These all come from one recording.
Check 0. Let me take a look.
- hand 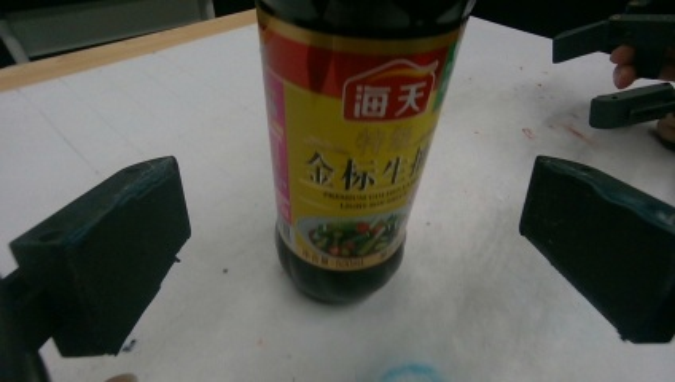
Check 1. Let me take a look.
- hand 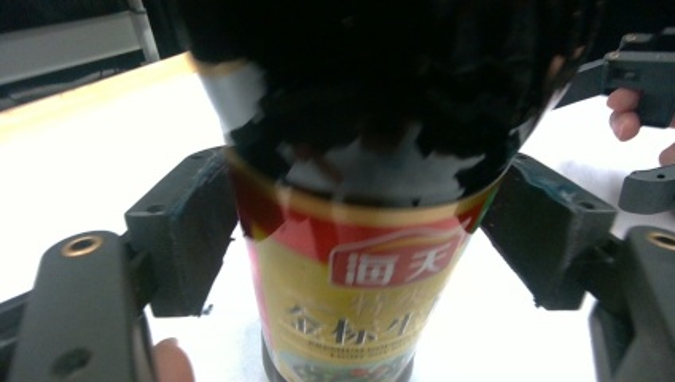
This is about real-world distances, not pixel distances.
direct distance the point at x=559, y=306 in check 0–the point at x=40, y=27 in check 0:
1729 millimeters
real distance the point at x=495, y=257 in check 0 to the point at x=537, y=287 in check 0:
33 millimeters
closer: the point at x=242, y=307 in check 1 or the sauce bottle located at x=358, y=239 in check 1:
the sauce bottle located at x=358, y=239 in check 1
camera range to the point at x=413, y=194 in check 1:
62 millimeters
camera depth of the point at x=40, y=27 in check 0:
1247 millimeters
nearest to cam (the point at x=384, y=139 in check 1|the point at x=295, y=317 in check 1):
the point at x=384, y=139 in check 1
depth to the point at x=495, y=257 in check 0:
260 millimeters
